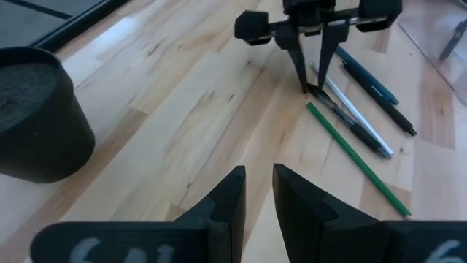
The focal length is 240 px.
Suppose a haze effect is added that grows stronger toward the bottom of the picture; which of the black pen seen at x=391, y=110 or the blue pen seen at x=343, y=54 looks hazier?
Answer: the black pen
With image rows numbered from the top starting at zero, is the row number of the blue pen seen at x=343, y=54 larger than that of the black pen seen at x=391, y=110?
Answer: no
